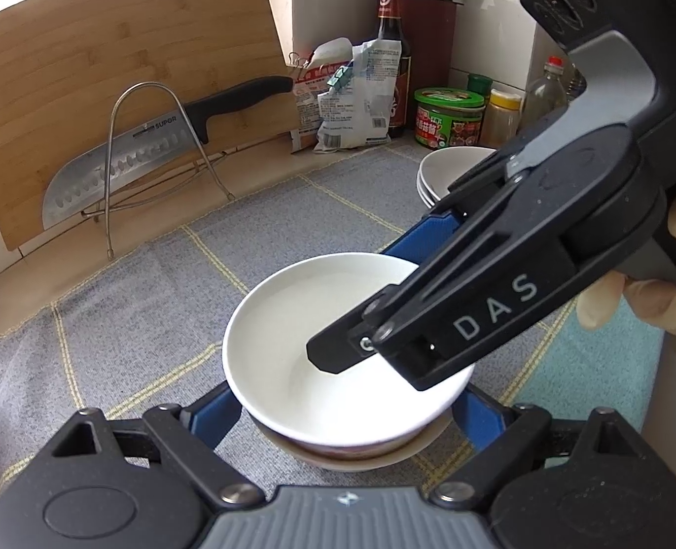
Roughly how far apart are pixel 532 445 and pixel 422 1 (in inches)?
22.30

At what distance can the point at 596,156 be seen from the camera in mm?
65

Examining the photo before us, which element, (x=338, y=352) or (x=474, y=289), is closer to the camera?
(x=474, y=289)

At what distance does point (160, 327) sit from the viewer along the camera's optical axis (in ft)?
0.803

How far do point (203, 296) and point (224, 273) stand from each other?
1.13 inches

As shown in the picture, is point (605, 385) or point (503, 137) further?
point (503, 137)

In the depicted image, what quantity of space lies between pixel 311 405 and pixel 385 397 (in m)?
0.033

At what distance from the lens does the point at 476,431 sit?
0.357ft

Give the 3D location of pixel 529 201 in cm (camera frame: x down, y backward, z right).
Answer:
(-1.8, -7.8, 4.5)

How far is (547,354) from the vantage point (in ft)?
0.756

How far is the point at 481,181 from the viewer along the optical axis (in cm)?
15.2

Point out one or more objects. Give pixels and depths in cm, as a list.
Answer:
- grey mat [164, 292]: 27.3 cm
- white bowl [284, 345]: 16.9 cm

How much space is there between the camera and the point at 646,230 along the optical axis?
5.6 cm

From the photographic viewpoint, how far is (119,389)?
8.09 inches

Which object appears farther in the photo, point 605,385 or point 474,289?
point 605,385

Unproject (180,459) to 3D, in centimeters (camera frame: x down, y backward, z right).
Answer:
(3.9, -6.6, -3.4)

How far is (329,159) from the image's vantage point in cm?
45.5

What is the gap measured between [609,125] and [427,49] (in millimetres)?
513
